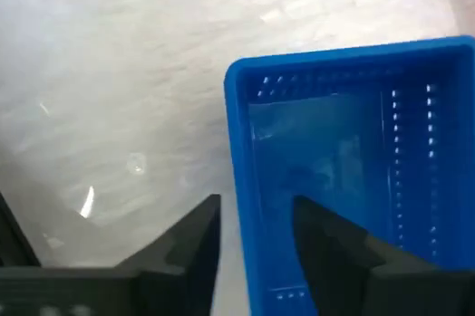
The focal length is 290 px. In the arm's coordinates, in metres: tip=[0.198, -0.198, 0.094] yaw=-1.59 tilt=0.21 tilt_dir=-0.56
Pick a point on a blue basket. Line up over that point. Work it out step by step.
Blue basket: pixel (356, 120)
Spot straight below the gripper: (232, 164)
Gap right in the image: about 0.066 m
Gap up in the image: about 0.029 m
Image right, in the arm's axes = (cos(yaw), sin(yaw)) = (cos(-1.59), sin(-1.59)) = (-0.019, -1.000)
Image up, in the arm's axes = (-sin(yaw), cos(yaw)) = (1.000, -0.019)
Move = gap right * image right + gap up * image up = 0.066 * (-0.019, -1.000) + 0.029 * (1.000, -0.019) = (0.028, -0.067) m
Goal = tip + move = (0.198, -0.198) + (0.028, -0.067) = (0.226, -0.265) m
Length of the move = sqrt(0.028^2 + (-0.067)^2) = 0.073 m
Already lined up (within 0.02 m)? 0.073 >= 0.02, so no
